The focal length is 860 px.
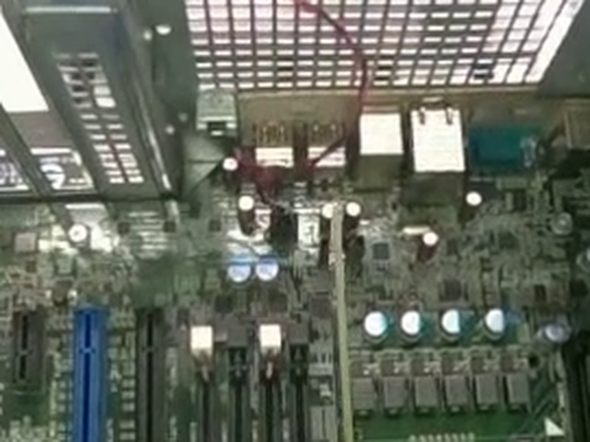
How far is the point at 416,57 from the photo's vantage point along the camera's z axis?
0.875 feet

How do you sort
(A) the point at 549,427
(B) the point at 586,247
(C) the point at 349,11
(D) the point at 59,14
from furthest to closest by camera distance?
(B) the point at 586,247 → (A) the point at 549,427 → (C) the point at 349,11 → (D) the point at 59,14

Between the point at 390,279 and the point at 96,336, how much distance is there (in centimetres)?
10.1

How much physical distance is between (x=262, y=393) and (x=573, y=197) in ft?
0.437

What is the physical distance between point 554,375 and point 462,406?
3.4 cm

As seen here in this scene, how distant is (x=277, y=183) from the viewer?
0.304m

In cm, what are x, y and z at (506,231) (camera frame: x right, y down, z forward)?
(7.5, 0.4, 30.5)

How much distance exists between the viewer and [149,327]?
0.285m

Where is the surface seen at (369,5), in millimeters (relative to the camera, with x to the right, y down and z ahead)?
(20, -58, 242)

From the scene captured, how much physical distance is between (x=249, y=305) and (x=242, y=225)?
0.029 meters

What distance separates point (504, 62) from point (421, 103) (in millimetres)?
31

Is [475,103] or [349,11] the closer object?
[349,11]

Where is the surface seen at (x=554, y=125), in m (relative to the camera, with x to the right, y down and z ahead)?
(0.090, -0.033, 0.301)

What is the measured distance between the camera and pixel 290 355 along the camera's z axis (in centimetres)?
27.4

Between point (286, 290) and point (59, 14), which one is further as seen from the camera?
point (286, 290)

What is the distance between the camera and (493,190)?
0.311m

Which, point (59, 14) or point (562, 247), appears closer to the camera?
point (59, 14)

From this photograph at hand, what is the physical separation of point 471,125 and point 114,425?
0.157 m

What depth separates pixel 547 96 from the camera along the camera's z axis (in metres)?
0.290

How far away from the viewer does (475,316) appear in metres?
0.292

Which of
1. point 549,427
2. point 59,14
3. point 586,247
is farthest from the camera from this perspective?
point 586,247

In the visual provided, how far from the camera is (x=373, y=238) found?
0.994 ft

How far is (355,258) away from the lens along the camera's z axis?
299 mm
